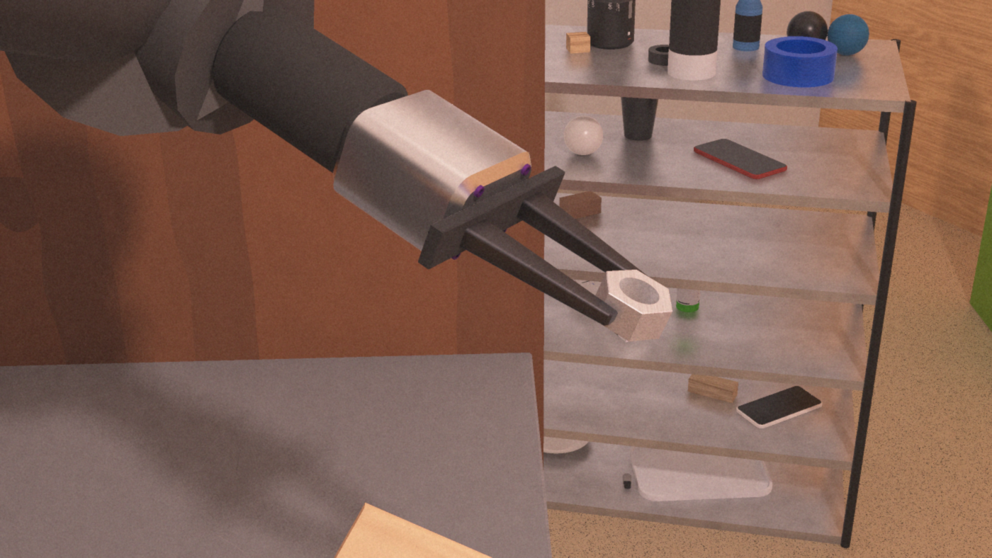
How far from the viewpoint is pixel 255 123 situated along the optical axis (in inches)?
36.07

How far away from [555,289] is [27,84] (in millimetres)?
240

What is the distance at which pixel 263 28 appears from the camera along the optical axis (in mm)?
512

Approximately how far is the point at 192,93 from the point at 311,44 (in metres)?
0.057

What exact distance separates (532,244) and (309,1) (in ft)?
1.448

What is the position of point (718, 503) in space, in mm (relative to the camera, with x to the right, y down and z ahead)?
(418, 422, 2307)

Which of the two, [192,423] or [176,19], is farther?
[192,423]

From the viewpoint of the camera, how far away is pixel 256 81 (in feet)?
1.666

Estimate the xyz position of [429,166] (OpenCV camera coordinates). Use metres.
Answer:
(-0.025, -0.043, 0.469)

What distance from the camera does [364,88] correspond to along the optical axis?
49.5cm

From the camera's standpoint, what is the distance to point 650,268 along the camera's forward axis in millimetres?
2085

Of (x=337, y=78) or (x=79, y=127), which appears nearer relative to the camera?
(x=337, y=78)

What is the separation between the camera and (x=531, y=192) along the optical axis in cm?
50.1

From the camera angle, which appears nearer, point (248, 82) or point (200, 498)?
point (248, 82)

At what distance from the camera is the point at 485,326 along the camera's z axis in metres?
1.002

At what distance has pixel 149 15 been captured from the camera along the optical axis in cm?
49.5

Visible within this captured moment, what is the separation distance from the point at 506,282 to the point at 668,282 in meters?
1.110
